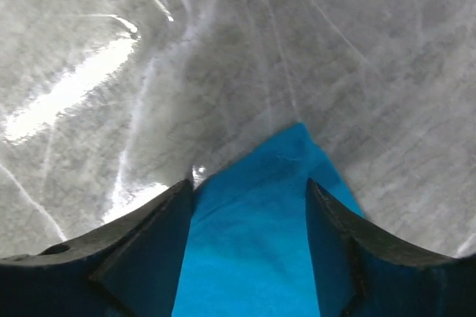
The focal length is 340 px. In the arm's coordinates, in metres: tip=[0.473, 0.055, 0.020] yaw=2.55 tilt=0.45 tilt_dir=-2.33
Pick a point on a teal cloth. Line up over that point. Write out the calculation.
Teal cloth: pixel (247, 302)
Spot straight below the gripper: (247, 185)
Offset right in the image ≈ -0.001 m
Offset up in the image ≈ -0.075 m
Image right, in the arm's axes = (cos(yaw), sin(yaw)) = (cos(2.55), sin(2.55)) = (-0.830, 0.558)
Image up, in the arm's axes = (-sin(yaw), cos(yaw)) = (-0.558, -0.830)
Move = offset right * image right + offset up * image up = -0.001 * (-0.830, 0.558) + (-0.075) * (-0.558, -0.830) = (0.043, 0.062) m
Target = tip + move = (0.473, 0.055) + (0.043, 0.062) = (0.516, 0.117) m
Length of the move = sqrt(0.043^2 + 0.062^2) = 0.075 m
Lined up to begin with (within 0.02 m)? 0.075 >= 0.02, so no
